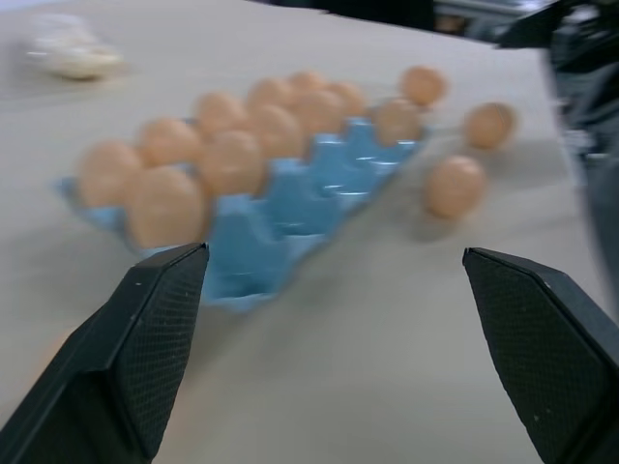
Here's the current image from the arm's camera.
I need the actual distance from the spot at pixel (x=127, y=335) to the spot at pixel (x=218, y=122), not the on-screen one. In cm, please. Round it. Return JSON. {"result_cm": 23}
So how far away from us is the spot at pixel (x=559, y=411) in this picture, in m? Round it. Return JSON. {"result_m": 0.06}
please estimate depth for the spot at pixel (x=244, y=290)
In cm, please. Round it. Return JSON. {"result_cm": 18}
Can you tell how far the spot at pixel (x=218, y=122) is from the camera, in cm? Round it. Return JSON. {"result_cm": 26}
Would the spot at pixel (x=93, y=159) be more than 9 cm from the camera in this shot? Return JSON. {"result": true}
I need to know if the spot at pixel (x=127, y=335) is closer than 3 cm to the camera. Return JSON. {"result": false}
